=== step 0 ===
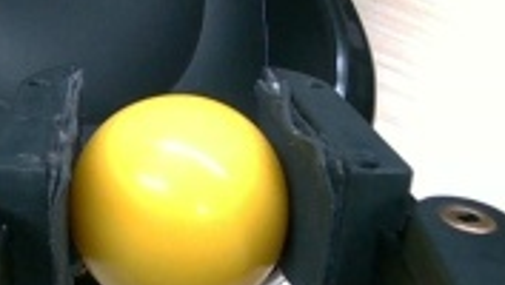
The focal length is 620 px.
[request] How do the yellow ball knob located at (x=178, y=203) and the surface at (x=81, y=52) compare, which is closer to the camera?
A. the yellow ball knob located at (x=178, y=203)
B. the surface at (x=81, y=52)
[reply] A
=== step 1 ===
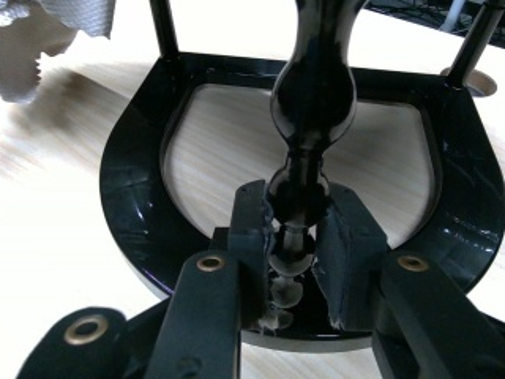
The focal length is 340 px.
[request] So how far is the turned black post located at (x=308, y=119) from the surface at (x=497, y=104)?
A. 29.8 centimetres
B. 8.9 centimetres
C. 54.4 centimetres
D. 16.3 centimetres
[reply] A
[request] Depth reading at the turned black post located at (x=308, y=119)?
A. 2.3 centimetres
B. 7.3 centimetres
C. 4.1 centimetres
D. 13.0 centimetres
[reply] B
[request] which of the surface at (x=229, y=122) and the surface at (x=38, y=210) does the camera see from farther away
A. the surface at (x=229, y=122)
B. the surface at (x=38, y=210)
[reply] A
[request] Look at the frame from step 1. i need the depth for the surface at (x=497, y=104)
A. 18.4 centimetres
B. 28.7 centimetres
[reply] B
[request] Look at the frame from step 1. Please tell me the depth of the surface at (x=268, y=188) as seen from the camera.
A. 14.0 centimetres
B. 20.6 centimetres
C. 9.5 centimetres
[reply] C
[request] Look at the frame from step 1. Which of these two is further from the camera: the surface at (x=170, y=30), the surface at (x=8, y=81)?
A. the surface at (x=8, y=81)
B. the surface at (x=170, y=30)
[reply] B
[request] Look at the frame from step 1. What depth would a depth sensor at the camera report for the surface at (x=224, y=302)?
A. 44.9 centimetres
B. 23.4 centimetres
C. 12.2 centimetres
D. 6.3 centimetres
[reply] D
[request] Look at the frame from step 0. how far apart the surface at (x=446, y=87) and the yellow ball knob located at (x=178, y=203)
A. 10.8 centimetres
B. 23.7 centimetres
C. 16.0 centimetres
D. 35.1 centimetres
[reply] B
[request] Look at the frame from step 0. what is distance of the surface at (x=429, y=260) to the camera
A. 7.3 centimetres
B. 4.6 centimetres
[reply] A
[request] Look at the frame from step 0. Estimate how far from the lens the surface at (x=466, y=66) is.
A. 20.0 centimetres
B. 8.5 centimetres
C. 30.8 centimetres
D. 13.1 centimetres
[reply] C
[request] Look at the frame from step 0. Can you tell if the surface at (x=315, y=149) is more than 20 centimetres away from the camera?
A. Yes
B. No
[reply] B
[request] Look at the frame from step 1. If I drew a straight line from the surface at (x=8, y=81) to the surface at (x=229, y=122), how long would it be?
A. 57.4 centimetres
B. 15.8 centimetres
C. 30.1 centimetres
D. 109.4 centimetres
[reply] B
